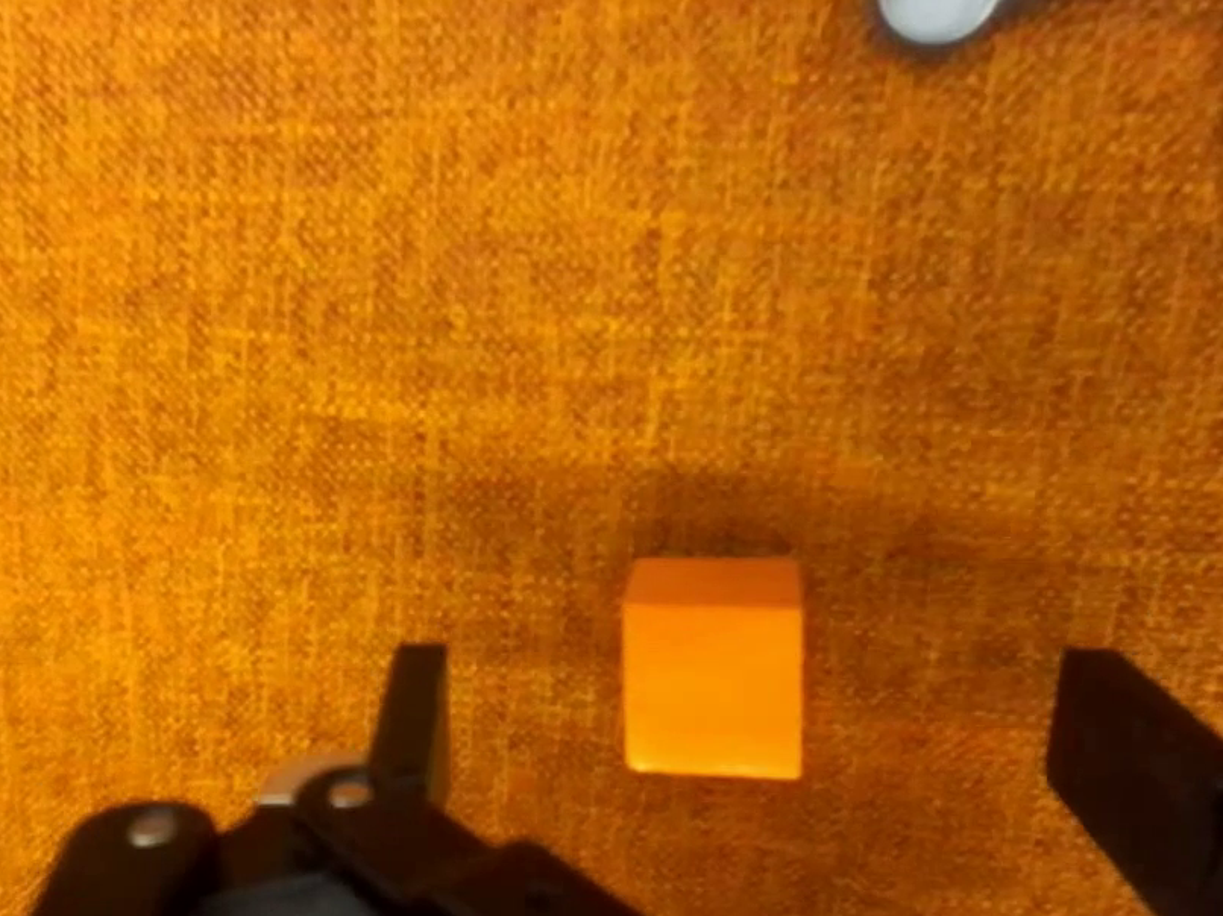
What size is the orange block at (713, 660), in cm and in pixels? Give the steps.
Physical size ≈ 3.2 cm
Endpoints: (713, 557), (713, 777)
Apparent size = 777 - 557 = 220 px
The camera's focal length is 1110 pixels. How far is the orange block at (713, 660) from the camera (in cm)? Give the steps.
Depth = focal length * physical size / apparent size = 1110 * 3.2 / 220 = 16.1 cm
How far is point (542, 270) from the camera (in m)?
0.166
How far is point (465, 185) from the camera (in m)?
0.165
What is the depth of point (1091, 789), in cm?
15.0
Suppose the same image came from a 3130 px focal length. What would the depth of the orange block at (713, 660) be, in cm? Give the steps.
Depth = focal length * physical size / apparent size = 3130 * 3.2 / 220 = 45.5 cm
